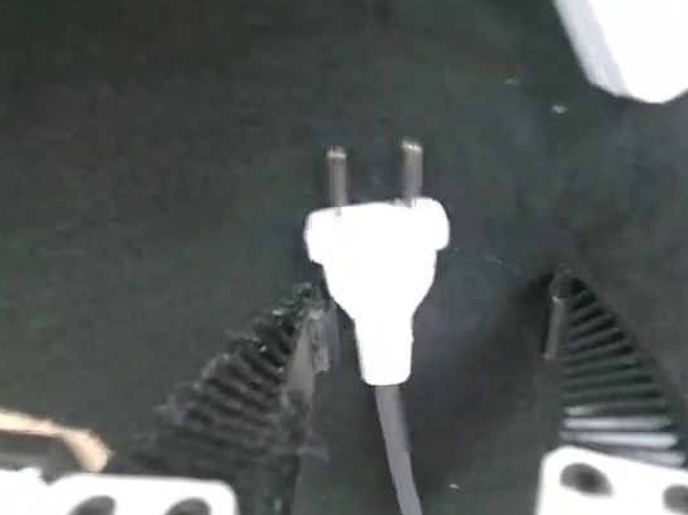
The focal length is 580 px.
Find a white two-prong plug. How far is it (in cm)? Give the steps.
Location: (375, 249)
Edge pixels: (304, 238), (433, 275)
Apparent size = √((433 - 304)² + (275 - 238)²) = 134 px
Physical size ≈ 2.6 cm
Distance from the camera = focal length × physical size / apparent size = 580 × 2.6 / 134 = 11.3 cm
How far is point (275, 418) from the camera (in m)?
0.090
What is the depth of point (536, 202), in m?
0.115
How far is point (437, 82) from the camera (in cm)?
10.4
